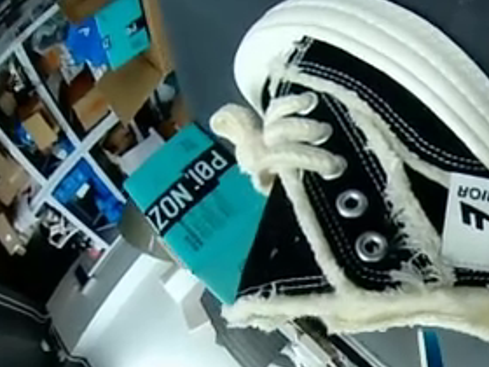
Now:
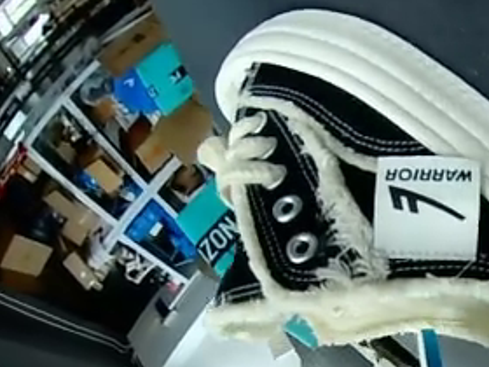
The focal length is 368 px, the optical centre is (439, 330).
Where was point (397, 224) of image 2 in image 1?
[464, 237]
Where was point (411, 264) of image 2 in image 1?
[471, 274]
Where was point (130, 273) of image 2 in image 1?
[53, 237]
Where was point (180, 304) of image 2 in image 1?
[100, 271]
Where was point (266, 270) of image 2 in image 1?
[336, 265]
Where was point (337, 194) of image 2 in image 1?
[407, 200]
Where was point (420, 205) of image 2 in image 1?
[485, 223]
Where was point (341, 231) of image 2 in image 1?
[411, 236]
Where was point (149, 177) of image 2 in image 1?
[83, 134]
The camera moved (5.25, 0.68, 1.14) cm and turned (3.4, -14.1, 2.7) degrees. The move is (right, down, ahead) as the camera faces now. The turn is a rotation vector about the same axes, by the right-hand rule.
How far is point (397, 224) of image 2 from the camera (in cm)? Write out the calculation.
Match in image 1: (464, 237)
Lens distortion: small
With the camera's turn undone = (464, 237) rotated by (-3.4, 14.1, -2.7) degrees = (553, 253)
Shift in x = 553 − 397 = 156 px
Pixels from centre = 553 − 439 = 114 px
Depth = (focal length × move right − pixels from centre × move ahead) ÷ shift = (368 × 5.25 − 114 × 1.14) ÷ 156 = (1932 − 129.96) ÷ 156 = 1802.04 ÷ 156 = 11.6 cm
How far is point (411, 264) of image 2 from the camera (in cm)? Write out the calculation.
Match in image 1: (471, 274)
Lens distortion: small
With the camera's turn undone = (471, 274) rotated by (-3.4, 14.1, -2.7) degrees = (563, 290)
Shift in x = 563 − 411 = 152 px
Pixels from centre = 563 − 439 = 124 px
Depth = (focal length × move right − pixels from centre × move ahead) ÷ shift = (368 × 5.25 − 124 × 1.14) ÷ 152 = (1932 − 141.36) ÷ 152 = 1790.64 ÷ 152 = 11.8 cm
